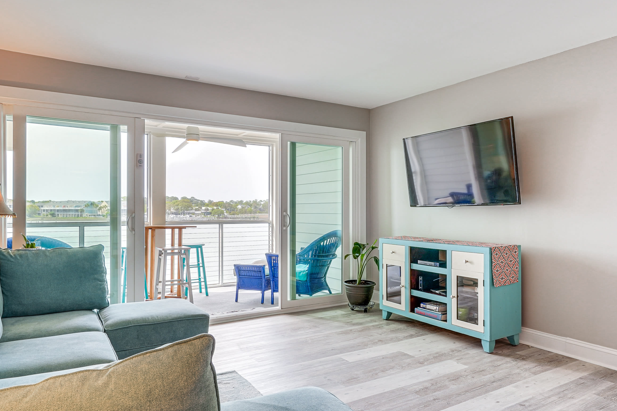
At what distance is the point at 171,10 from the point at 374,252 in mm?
3505

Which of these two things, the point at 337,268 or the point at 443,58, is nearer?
the point at 443,58

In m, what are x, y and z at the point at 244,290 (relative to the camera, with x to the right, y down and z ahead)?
(-0.86, 1.17, 6.21)

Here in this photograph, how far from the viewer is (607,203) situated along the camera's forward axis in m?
3.08

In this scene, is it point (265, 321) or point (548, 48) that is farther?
point (265, 321)

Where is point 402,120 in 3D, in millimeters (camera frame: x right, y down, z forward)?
(1047, -947, 4942)

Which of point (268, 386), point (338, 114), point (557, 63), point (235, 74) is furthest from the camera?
point (338, 114)

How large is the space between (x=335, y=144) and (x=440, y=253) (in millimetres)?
1931

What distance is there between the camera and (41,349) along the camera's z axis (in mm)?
2190

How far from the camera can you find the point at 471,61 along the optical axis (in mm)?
3613

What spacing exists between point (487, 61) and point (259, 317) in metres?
3.26

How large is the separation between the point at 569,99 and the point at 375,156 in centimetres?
236

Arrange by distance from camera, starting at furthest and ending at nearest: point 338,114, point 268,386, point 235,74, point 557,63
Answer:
point 338,114 → point 235,74 → point 557,63 → point 268,386

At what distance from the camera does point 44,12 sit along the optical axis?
2.89m

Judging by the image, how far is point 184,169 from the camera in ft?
21.1

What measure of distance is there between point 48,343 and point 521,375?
9.24 feet

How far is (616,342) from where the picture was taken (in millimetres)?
3011

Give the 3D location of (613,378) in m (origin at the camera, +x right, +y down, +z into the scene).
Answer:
(2.00, 1.14, 2.84)

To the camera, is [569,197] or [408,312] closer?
[569,197]

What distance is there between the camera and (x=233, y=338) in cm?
396

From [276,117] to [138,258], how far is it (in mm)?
1953

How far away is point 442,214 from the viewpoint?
4437 mm

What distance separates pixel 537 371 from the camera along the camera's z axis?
3.00 meters
